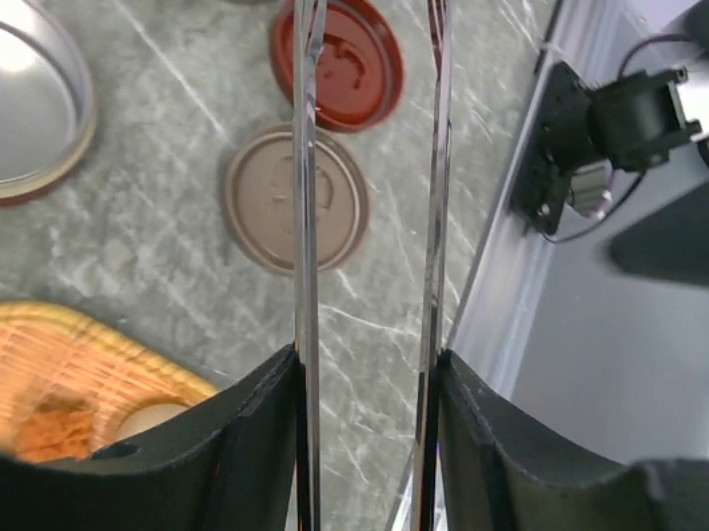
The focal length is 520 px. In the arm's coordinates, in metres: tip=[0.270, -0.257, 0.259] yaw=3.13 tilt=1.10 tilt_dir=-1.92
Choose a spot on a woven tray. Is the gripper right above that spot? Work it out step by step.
Woven tray: pixel (35, 354)
Going straight down, the gripper lands at: (186, 357)
Gap right in the image ≈ -0.086 m
Gap up in the image ≈ 0.001 m
Image right, in the arm's axes = (cos(yaw), sin(yaw)) = (cos(3.13), sin(3.13)) = (-1.000, 0.012)
Image up, in the arm's axes = (-sin(yaw), cos(yaw)) = (-0.012, -1.000)
Move = gap right · image right + gap up · image up = -0.086 · (-1.000, 0.012) + 0.001 · (-0.012, -1.000) = (0.086, -0.002) m
New position = tip + move = (0.270, -0.257) + (0.086, -0.002) = (0.356, -0.259) m
Distance to move = √(0.086² + (-0.002)²) = 0.086 m
Lined up (within 0.02 m)? 0.086 ≥ 0.02, so no
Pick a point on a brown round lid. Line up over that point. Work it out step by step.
Brown round lid: pixel (261, 186)
Going straight down, the gripper lands at: (186, 357)
Gap right in the image ≈ 0.044 m
Gap up in the image ≈ 0.127 m
Image right, in the arm's axes = (cos(yaw), sin(yaw)) = (cos(3.13), sin(3.13)) = (-1.000, 0.012)
Image up, in the arm's axes = (-sin(yaw), cos(yaw)) = (-0.012, -1.000)
Move = gap right · image right + gap up · image up = 0.044 · (-1.000, 0.012) + 0.127 · (-0.012, -1.000) = (-0.046, -0.126) m
New position = tip + move = (0.270, -0.257) + (-0.046, -0.126) = (0.224, -0.383) m
Distance to move = √((-0.046)² + (-0.126)²) = 0.134 m
Lined up to begin with (within 0.02 m)? 0.134 ≥ 0.02, so no
